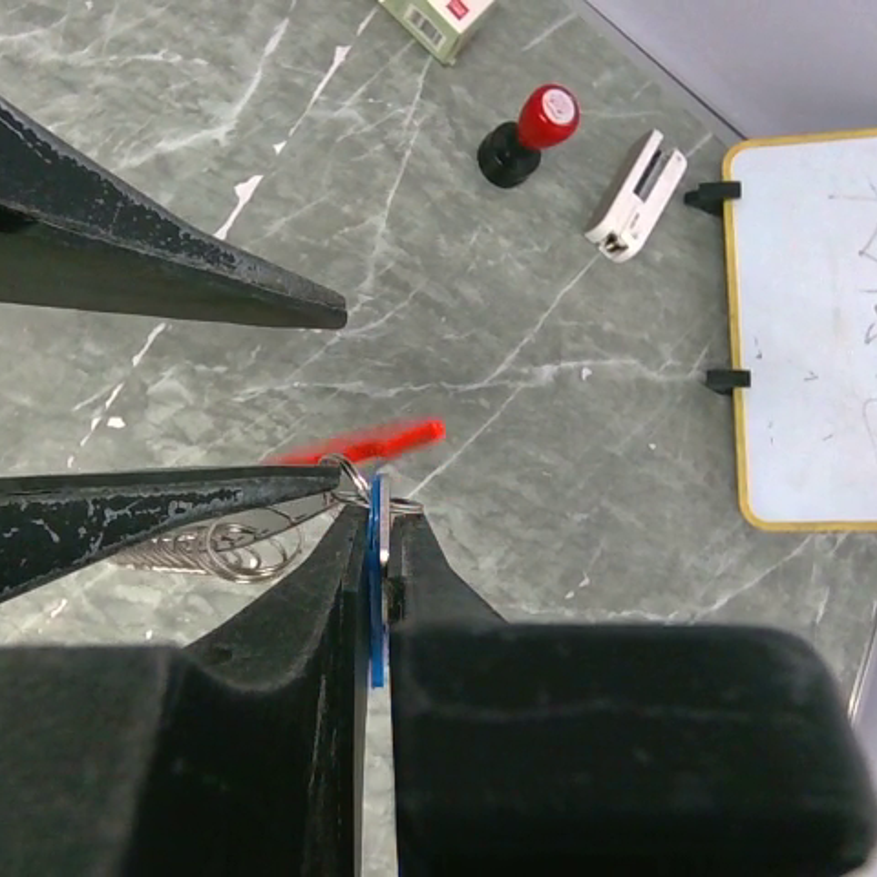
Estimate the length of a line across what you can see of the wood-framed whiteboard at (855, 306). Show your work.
Physical size ≈ 29.7 cm
Edges: (855, 132), (855, 528)
Apparent size = 528 - 132 = 396 px
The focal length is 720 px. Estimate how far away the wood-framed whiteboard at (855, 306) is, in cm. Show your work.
Depth = focal length * physical size / apparent size = 720 * 29.7 / 396 = 54.0 cm
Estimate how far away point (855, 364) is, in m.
0.524
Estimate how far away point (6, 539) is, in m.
0.094
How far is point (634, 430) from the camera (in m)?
0.529
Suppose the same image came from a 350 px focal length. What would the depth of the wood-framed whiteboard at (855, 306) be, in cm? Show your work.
Depth = focal length * physical size / apparent size = 350 * 29.7 / 396 = 26.2 cm
